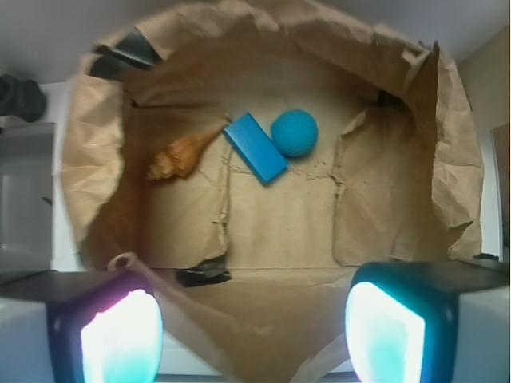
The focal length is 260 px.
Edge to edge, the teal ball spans 0.039 m.
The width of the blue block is 0.030 m.
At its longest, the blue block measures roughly 0.061 m.
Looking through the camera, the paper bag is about 0.242 m away.
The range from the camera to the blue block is 0.235 m.
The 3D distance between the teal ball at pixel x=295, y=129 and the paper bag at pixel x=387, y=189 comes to 0.108 m.
